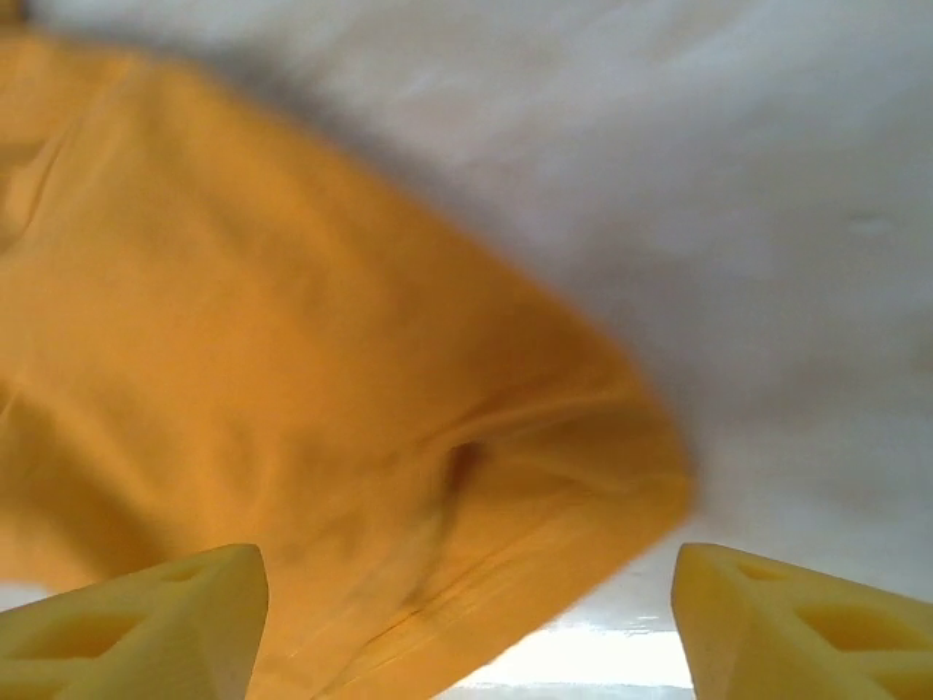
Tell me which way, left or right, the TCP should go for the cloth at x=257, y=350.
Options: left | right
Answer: left
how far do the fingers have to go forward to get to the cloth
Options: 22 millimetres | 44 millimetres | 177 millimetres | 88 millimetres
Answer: 88 millimetres
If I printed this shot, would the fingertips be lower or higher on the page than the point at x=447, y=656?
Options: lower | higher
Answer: higher
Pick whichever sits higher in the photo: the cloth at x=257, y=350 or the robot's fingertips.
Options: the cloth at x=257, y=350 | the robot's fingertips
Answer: the cloth at x=257, y=350
